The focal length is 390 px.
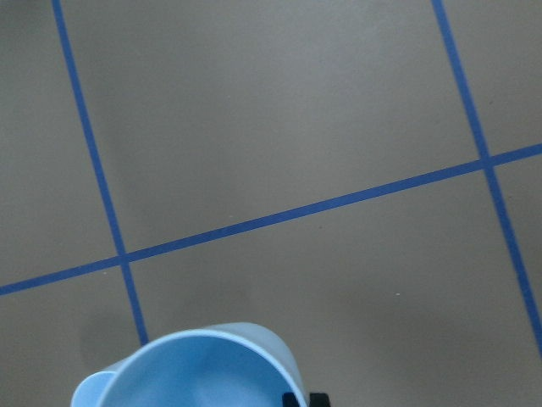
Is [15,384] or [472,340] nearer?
[472,340]

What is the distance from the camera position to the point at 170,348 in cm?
21.0

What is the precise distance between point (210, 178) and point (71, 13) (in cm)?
25.0

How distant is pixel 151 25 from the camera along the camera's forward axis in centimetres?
43.1

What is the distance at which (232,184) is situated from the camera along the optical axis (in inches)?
16.46

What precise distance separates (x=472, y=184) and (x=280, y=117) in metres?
0.206

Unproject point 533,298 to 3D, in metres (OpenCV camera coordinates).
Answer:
(0.258, 0.095, 0.382)

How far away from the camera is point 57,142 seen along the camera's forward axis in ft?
1.449

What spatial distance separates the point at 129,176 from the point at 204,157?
88mm

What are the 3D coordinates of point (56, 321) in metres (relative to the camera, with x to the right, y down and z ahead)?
(-0.242, 0.135, 0.438)

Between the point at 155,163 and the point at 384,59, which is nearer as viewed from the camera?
the point at 384,59

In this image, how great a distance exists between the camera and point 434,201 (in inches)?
15.53

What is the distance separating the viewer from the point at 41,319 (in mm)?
440

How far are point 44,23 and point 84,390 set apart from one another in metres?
0.397

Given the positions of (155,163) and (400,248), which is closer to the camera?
(400,248)

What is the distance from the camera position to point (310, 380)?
0.406 m

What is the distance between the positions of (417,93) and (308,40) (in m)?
0.126

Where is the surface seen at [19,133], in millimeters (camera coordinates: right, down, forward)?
(-290, -79, 447)

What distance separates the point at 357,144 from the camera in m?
0.404

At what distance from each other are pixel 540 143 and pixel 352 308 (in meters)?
0.248

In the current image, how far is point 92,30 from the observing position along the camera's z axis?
439 millimetres
